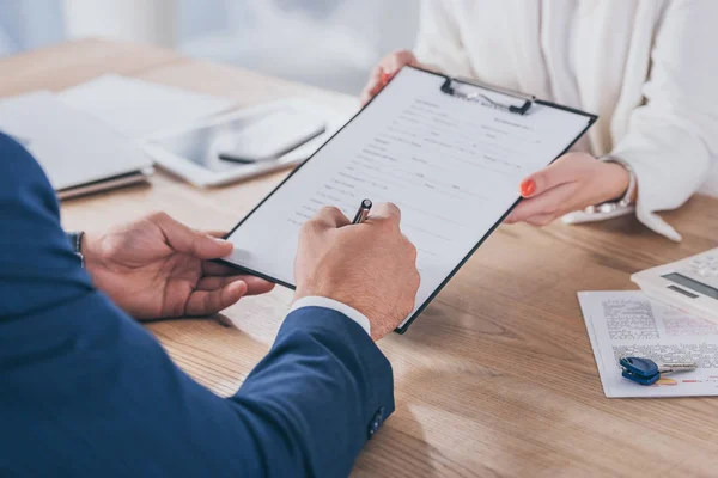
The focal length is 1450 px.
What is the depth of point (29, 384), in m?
0.967
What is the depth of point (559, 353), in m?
1.249
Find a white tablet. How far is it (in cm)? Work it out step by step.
Location: (247, 141)
Edges: (156, 160), (354, 110)
Apparent span = sqrt((354 - 156)^2 + (160 - 110)^2) = 204 px
Physical span: about 23.3 cm
Depth = focal length * physical span / apparent span = 1450 * 23.3 / 204 = 165.6 cm
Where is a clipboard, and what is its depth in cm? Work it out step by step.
Location: (455, 92)
Edges: (225, 264), (591, 114)
Apparent span = sqrt((591 - 225)^2 + (264 - 114)^2) = 396 px
Physical span: about 39.4 cm
Depth = focal length * physical span / apparent span = 1450 * 39.4 / 396 = 144.3 cm
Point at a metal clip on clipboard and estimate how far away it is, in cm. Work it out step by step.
Location: (487, 99)
Edges: (442, 85), (531, 105)
Apparent span = sqrt((531 - 442)^2 + (105 - 85)^2) = 91 px
Physical span: about 9.2 cm
Depth = focal length * physical span / apparent span = 1450 * 9.2 / 91 = 146.6 cm
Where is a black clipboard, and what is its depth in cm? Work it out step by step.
Location: (460, 95)
Edges: (251, 274), (549, 102)
Apparent span = sqrt((549 - 251)^2 + (274 - 102)^2) = 344 px
Physical span: about 34.0 cm
Depth = focal length * physical span / apparent span = 1450 * 34.0 / 344 = 143.3 cm
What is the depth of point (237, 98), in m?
1.806
